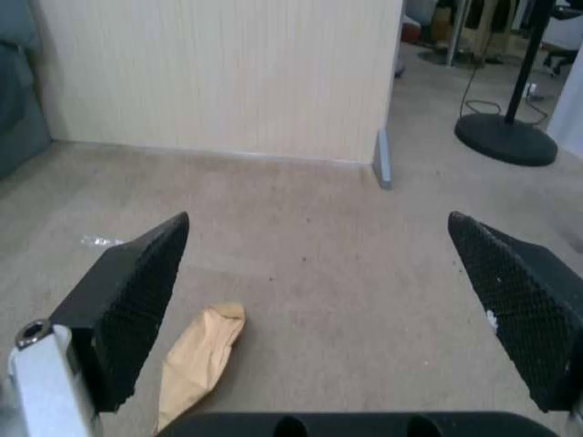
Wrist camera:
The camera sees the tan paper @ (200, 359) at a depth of 19.2 in.
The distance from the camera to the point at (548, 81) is 91.8 in.
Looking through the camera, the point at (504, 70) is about 103.2 in away.
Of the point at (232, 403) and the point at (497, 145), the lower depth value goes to the point at (232, 403).
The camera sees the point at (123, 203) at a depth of 34.1 in.
